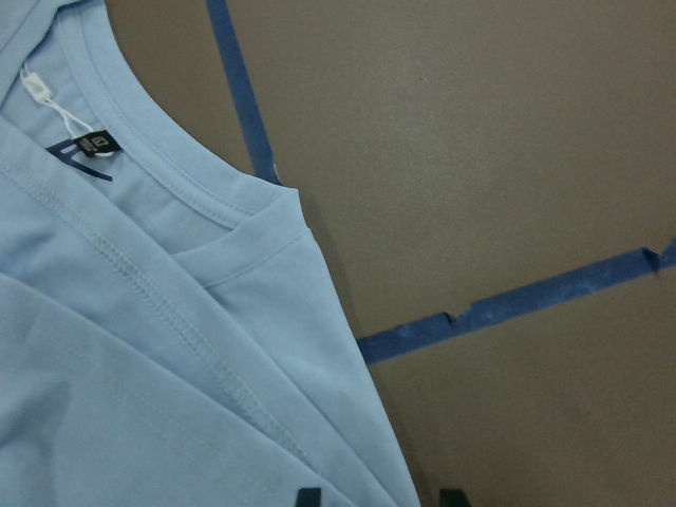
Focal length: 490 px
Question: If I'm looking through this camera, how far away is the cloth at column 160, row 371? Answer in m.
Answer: About 0.178 m.

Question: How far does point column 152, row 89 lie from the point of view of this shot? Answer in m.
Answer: About 0.231 m.

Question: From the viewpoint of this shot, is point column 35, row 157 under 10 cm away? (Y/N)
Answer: N.

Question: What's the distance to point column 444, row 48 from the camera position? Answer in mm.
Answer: About 226 mm.

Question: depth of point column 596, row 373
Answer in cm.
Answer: About 16.7 cm.

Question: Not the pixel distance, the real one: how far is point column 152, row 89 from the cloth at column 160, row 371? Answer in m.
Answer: About 0.134 m.

